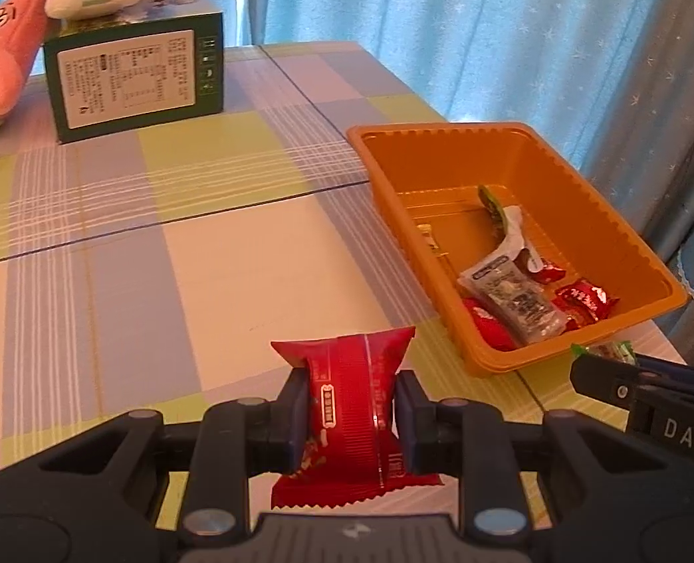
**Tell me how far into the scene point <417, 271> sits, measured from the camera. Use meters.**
Approx. 0.405 m.

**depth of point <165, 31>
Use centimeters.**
Approx. 45.9 cm.

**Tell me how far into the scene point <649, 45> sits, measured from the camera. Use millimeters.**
Approx. 889 mm.

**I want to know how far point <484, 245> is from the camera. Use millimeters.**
Approx. 451 mm.

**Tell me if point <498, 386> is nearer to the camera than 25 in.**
Yes.

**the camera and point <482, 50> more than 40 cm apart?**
Yes.

